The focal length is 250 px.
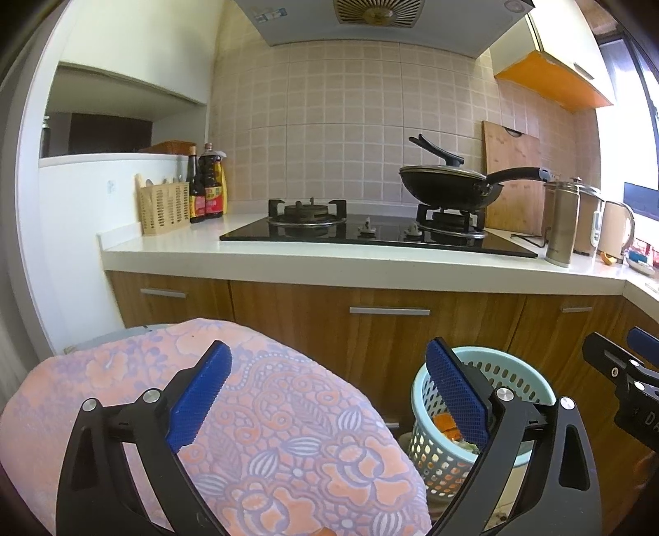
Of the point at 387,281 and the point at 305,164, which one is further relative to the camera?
the point at 305,164

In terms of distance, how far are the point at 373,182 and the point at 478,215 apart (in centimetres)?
41.3

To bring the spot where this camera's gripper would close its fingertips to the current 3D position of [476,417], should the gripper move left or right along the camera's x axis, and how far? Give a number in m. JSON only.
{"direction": "right", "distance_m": 0.048}

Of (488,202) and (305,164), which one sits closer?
(488,202)

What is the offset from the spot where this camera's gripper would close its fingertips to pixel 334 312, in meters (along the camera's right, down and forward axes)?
(0.010, 0.036, 0.319)

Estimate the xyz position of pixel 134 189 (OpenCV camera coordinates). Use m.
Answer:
(-0.566, -0.244, 0.549)

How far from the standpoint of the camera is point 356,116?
0.822m

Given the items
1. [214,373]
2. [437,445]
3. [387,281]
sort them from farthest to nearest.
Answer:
[387,281]
[437,445]
[214,373]

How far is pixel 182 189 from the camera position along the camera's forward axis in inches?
26.55

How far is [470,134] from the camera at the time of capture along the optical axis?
78.5cm

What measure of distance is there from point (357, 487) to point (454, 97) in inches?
45.73

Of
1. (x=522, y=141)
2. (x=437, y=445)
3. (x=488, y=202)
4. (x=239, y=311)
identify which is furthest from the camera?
(x=522, y=141)

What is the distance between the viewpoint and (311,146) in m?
0.879

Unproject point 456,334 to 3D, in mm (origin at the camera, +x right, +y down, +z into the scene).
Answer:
(251, 120, 444)

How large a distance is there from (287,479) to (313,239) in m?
0.408

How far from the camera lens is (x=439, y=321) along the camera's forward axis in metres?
0.437

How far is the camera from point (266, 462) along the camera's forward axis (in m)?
0.179

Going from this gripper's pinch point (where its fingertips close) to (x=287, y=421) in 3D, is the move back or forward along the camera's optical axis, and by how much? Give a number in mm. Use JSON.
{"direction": "forward", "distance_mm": 97}

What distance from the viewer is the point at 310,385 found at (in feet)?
0.918

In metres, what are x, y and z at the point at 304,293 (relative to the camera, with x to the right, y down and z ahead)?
(-0.043, 0.035, 0.441)

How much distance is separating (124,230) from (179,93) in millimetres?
553

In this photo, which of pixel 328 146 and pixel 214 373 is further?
pixel 328 146

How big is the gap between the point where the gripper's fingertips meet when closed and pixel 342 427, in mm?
154

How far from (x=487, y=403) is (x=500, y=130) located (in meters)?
1.130

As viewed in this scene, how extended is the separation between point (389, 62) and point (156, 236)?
1.035m

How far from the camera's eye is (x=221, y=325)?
0.386 metres

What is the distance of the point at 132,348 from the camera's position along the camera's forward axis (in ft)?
0.970
